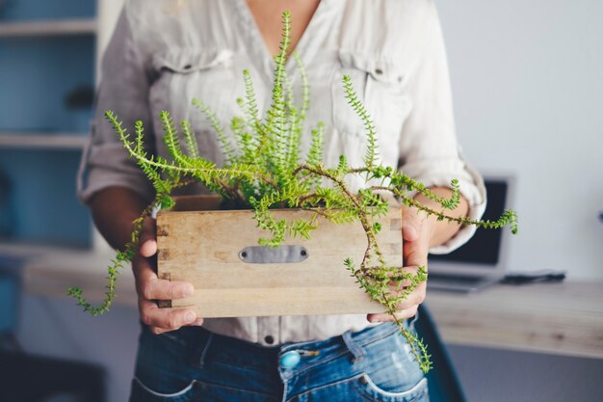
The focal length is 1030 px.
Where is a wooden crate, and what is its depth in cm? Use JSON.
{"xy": [265, 284], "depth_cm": 115.9}
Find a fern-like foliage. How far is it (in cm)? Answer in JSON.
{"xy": [288, 182], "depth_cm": 112.6}
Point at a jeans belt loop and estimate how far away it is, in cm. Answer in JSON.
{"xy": [205, 349], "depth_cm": 130.2}
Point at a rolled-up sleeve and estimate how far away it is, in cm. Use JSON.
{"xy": [128, 109], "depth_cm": 142.9}
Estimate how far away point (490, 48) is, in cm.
237.9
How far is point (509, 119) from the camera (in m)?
2.377
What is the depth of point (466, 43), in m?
2.395
